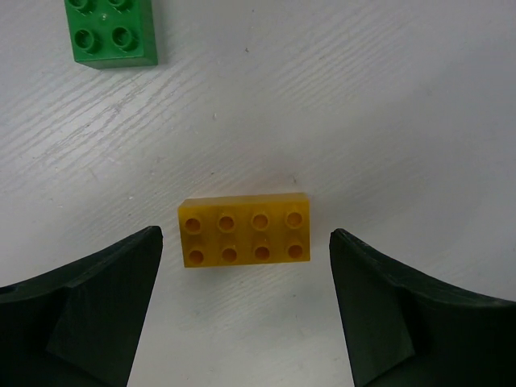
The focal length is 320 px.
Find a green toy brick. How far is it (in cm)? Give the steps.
Location: (111, 31)
Edge pixels: (70, 35), (153, 29)
Apparent span = √((153 - 70)² + (35 - 29)²) = 83 px
True span ≈ 3.4 cm
Depth = focal length × true span / apparent span = 320 × 3.4 / 83 = 13.1 cm
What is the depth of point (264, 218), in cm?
14.7
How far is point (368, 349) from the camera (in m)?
0.10
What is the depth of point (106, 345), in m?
0.10
